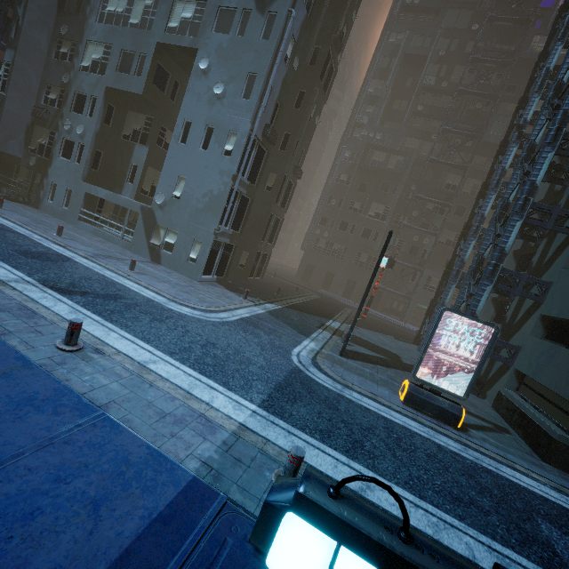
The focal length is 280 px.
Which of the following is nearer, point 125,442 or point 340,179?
point 125,442

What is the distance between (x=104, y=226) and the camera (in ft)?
58.2

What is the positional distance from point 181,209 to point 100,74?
35.7 feet

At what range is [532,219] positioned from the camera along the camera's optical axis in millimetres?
12227

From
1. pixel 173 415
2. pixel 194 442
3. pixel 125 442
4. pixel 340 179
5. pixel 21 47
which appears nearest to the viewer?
pixel 125 442

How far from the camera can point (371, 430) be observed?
6949mm

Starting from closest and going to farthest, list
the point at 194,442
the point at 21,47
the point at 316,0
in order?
the point at 194,442 → the point at 316,0 → the point at 21,47

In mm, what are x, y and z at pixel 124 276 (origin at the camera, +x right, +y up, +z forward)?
(-6701, 355, 11945)

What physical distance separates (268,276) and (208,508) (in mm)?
28470

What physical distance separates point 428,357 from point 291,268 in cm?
4557

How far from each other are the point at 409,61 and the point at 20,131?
42.0 meters

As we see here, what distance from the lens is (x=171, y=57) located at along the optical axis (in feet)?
57.5

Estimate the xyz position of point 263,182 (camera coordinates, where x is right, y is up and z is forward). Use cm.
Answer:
(-153, 746, 2084)

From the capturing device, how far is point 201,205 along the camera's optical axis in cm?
1555

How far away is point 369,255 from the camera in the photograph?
37.6m

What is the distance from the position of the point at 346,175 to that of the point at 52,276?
35.4 meters

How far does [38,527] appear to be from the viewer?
1166 mm

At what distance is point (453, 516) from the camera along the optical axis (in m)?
5.07

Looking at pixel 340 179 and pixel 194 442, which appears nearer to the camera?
pixel 194 442

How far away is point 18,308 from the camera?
6.55 m

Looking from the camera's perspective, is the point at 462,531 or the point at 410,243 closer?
the point at 462,531

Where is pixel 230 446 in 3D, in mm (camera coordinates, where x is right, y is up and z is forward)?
(-904, -2727, 4781)

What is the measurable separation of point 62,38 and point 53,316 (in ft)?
74.3
